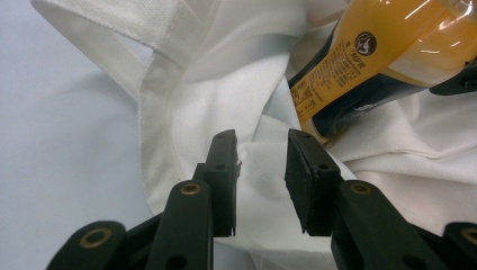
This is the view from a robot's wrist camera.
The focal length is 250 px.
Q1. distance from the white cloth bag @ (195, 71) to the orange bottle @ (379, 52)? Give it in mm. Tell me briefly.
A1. 100 mm or so.

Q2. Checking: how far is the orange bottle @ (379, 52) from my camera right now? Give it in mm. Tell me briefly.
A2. Roughly 105 mm.

